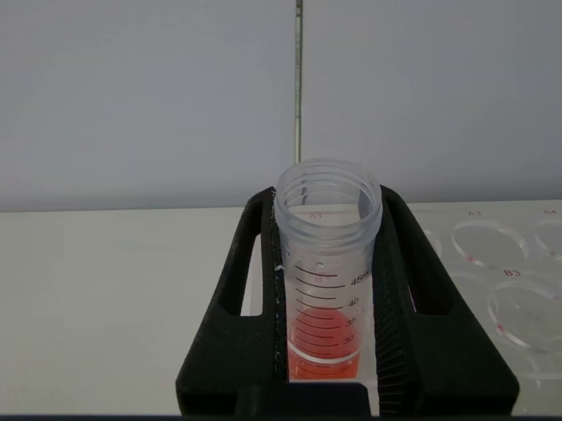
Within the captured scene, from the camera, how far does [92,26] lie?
222 mm

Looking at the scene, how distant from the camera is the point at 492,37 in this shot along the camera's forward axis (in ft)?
0.76

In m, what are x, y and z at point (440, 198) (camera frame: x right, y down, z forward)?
(0.129, -0.010, 0.304)

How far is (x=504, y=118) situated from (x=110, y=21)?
10.33 inches

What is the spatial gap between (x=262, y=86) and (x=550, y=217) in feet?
0.75

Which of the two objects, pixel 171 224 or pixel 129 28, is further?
pixel 171 224

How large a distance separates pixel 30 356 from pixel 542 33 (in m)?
0.35

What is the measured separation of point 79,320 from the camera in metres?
0.21

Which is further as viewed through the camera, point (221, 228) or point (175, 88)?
point (221, 228)

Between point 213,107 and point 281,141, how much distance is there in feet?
0.17

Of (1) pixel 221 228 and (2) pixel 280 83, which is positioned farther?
(1) pixel 221 228

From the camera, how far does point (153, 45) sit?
0.23 meters

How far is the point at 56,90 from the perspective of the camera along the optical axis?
24.5 centimetres

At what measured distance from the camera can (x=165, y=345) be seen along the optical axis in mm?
200

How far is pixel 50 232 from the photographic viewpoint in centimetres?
27.2

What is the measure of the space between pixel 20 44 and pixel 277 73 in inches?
5.97

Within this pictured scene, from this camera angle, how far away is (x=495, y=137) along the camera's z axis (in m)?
0.27

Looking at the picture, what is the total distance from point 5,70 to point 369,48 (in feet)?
0.73

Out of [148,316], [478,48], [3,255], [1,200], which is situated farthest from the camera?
[1,200]

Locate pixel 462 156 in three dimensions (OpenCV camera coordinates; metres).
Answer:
(0.136, -0.041, 0.283)

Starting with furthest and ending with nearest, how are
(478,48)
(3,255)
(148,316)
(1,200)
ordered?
(1,200)
(3,255)
(478,48)
(148,316)

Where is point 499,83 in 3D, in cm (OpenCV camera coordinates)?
(14.6, -8.4, 25.0)

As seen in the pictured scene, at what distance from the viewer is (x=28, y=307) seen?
0.22m
